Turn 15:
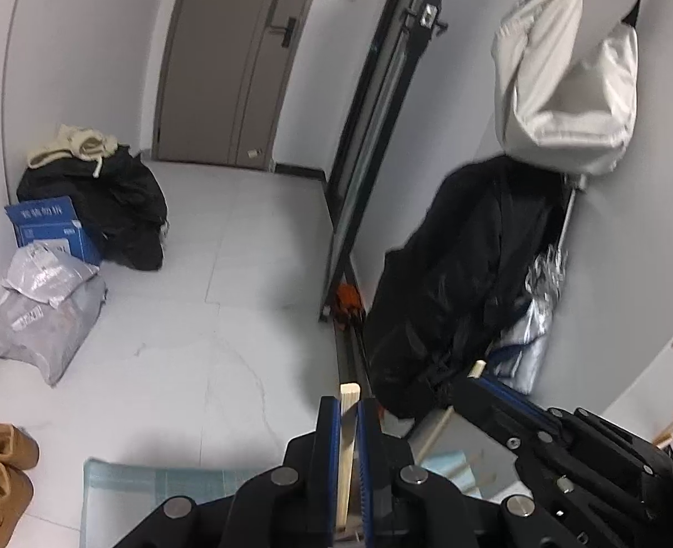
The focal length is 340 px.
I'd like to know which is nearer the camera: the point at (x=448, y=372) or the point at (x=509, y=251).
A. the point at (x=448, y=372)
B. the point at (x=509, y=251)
B
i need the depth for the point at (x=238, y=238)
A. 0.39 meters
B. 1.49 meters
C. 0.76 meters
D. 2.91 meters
B
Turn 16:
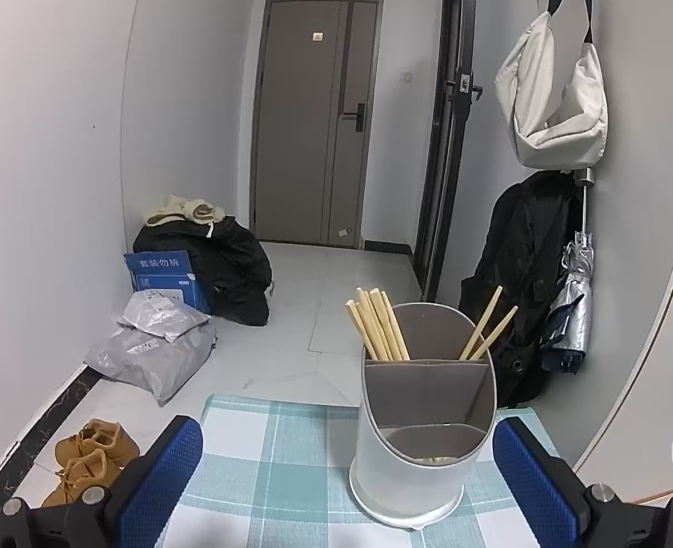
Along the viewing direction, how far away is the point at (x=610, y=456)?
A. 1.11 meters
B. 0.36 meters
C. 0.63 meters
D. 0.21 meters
B
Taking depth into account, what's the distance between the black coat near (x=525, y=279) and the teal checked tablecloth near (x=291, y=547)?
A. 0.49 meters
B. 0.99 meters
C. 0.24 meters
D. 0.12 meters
A
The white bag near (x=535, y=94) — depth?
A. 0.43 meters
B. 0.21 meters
A
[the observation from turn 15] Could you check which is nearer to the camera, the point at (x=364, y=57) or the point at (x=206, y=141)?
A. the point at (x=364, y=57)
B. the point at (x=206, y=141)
A
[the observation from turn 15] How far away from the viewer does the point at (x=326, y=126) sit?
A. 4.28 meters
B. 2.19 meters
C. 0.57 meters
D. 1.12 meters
B
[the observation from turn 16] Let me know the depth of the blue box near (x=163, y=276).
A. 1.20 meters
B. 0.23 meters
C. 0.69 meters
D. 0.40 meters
A
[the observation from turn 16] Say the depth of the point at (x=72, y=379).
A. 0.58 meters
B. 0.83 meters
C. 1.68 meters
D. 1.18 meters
B
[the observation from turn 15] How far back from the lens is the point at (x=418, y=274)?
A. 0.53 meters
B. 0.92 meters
A
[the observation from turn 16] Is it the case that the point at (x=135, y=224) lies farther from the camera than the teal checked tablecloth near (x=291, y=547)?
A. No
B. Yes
B
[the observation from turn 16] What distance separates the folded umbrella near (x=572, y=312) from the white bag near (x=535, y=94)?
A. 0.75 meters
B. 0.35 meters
B
